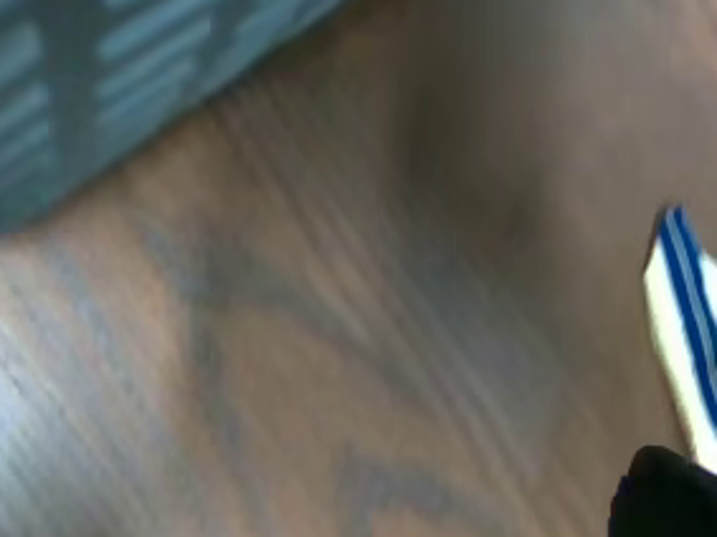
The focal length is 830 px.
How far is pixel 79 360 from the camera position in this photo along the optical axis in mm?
270

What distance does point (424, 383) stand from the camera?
0.303 m

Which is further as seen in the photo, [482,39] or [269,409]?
[482,39]

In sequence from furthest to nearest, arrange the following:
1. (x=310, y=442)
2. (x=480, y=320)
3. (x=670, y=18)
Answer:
(x=670, y=18), (x=480, y=320), (x=310, y=442)

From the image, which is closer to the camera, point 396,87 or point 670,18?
point 396,87

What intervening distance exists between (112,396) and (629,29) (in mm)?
248

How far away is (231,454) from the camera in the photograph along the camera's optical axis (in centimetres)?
28.1

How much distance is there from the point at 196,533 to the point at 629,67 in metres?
0.243

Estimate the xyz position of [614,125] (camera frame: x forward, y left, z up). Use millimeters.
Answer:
(338, -98, 57)

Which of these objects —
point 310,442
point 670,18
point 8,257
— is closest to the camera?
point 8,257

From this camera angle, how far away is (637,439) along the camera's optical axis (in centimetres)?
32.2

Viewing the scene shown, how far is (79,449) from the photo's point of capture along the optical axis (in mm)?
267

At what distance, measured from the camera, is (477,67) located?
32.6cm

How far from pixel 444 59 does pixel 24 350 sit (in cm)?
19.0

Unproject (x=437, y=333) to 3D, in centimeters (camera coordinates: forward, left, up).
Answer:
(30.7, -2.6, -2.3)

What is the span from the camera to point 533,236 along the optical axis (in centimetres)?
32.2

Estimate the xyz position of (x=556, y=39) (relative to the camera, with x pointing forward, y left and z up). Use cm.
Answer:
(33.7, -7.7, 9.1)

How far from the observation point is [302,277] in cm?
29.5

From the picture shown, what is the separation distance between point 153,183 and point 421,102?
10.7cm

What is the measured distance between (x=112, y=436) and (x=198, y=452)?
29 millimetres

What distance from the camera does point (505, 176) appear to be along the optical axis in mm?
322

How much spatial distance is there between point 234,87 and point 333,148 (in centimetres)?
4.3

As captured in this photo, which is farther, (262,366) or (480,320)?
(480,320)
